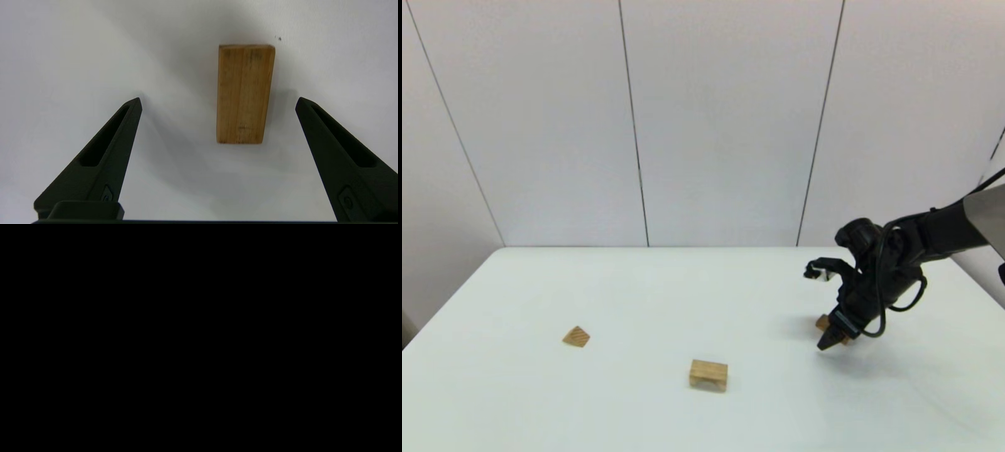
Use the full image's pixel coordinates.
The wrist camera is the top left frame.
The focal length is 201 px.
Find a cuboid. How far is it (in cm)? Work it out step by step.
Pixel: (243, 93)
Endpoints: (217, 93), (269, 95)
Size in pixels = √((269 − 217)² + (95 − 93)²) = 52 px
Real size ≈ 3.2 cm
Depth = focal length × real size ÷ size in pixels = 201 × 3.2 ÷ 52 = 12.4 cm
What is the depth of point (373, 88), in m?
0.143
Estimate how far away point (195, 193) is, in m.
0.180
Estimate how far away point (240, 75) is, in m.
0.119
